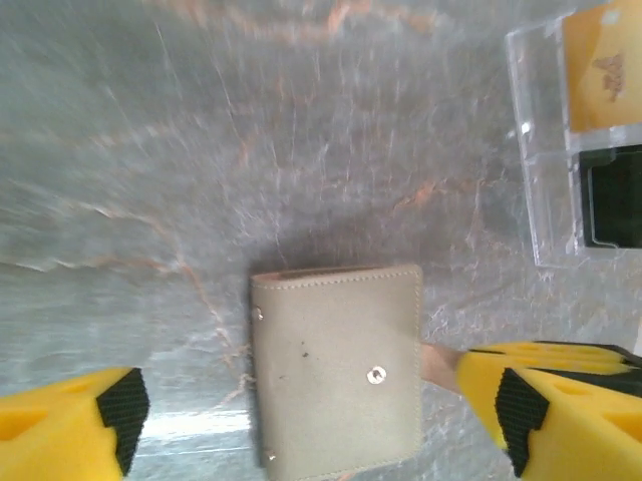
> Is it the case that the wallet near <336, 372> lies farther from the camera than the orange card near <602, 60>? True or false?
False.
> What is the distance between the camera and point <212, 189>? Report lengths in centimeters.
It's roughly 17 cm from the lens.
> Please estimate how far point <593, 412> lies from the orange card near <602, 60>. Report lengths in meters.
~0.30 m
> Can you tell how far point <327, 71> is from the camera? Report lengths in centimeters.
Maybe 19 cm.
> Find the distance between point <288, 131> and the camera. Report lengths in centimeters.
The camera is 19 cm from point <288, 131>.
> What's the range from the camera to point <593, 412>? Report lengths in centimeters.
7 cm.
